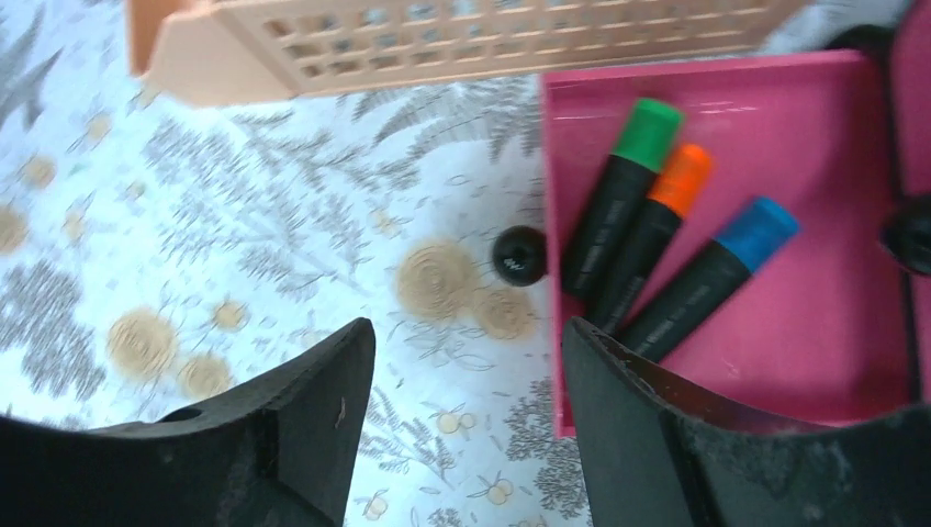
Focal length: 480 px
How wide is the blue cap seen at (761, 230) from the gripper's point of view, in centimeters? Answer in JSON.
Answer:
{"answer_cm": 3.2}
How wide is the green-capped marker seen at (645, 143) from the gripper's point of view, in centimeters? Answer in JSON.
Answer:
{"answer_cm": 2.3}
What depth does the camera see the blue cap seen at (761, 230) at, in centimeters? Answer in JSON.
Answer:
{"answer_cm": 22.9}
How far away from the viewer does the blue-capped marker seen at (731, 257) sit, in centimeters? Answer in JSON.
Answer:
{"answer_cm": 22.9}
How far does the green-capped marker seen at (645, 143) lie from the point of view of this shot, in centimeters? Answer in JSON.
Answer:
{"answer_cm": 23.5}
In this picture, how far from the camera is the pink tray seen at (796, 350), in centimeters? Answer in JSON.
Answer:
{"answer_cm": 24.3}
